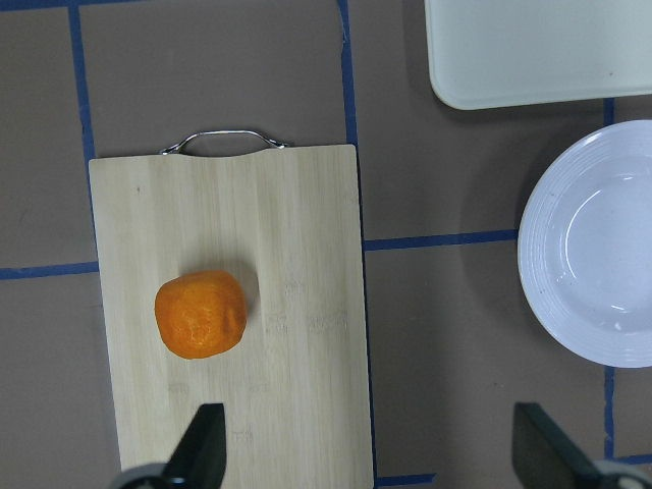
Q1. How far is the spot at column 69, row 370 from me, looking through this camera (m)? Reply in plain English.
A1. I'd say 0.460 metres.

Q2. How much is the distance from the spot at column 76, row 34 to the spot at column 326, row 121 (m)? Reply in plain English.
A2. I get 0.240 metres.

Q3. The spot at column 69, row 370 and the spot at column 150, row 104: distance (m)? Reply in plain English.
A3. That's roughly 0.268 metres.

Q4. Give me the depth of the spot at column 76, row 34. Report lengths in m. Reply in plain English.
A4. The spot at column 76, row 34 sits about 0.428 metres away.

